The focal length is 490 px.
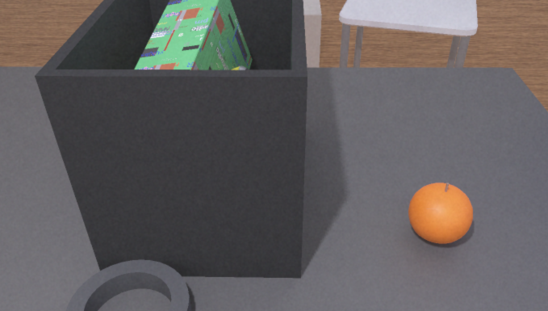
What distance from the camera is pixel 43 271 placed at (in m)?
0.50

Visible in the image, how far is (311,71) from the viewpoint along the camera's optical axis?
856mm

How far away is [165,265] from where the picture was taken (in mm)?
470

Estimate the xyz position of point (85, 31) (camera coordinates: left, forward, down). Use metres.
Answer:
(0.164, 0.431, -0.107)

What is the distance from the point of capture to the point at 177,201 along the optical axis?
16.96 inches

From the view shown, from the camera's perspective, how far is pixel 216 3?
1.590 feet

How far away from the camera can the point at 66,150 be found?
0.40m

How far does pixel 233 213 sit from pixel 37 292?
0.21 m

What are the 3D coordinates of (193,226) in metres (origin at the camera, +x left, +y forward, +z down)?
(0.074, 0.448, 0.065)

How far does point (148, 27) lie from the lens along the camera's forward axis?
61.9cm

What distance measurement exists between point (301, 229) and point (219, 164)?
101 mm

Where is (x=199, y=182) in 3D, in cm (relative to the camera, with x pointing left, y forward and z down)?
(6.3, 41.8, 2.3)

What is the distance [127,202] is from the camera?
43.3 centimetres

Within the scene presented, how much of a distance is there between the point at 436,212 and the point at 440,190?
0.085 ft

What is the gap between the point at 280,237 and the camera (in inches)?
17.83

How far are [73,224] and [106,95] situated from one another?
0.786 ft

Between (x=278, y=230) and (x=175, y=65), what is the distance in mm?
173
